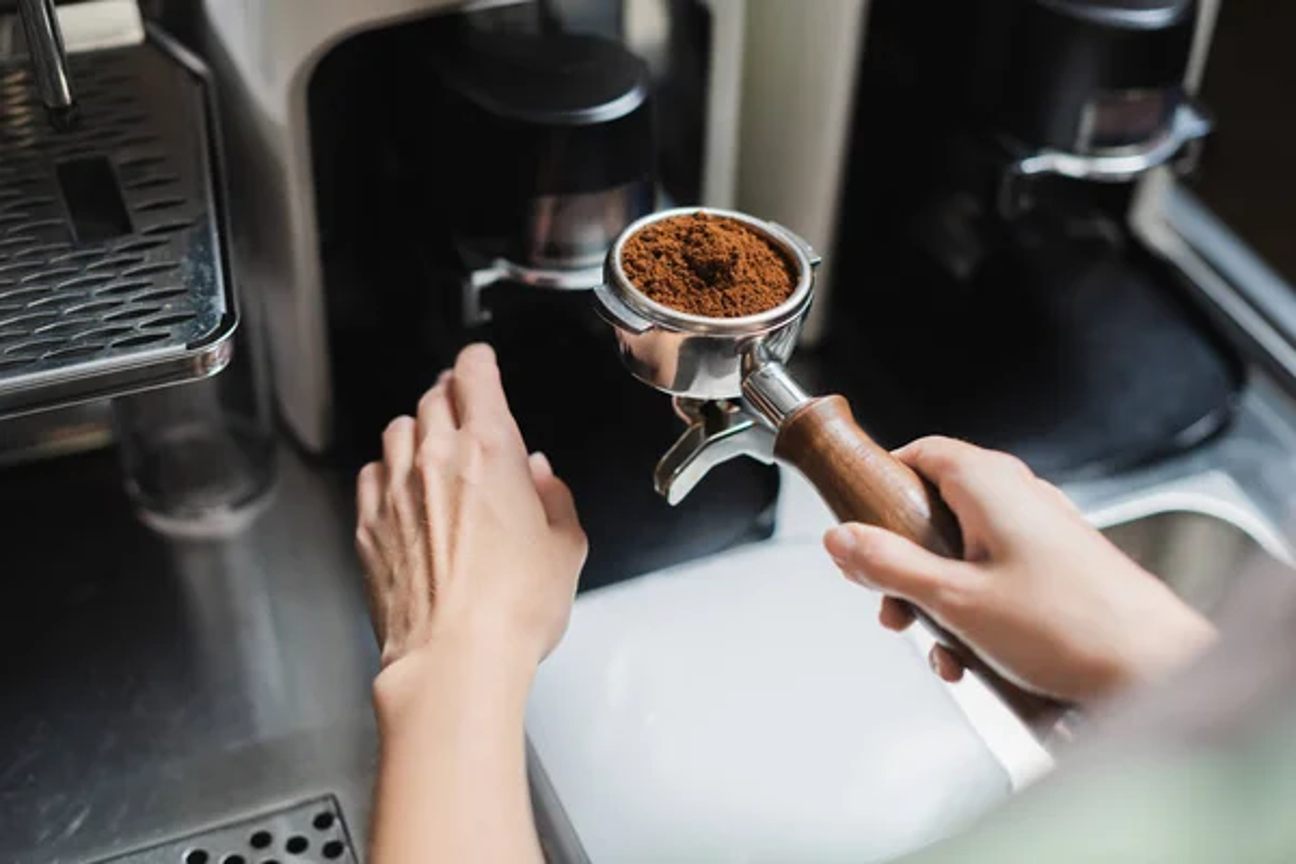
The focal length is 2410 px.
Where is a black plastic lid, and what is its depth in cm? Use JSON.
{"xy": [547, 78], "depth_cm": 98.2}
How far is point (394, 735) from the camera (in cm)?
83.8
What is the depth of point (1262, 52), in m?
1.325
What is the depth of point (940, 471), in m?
0.848
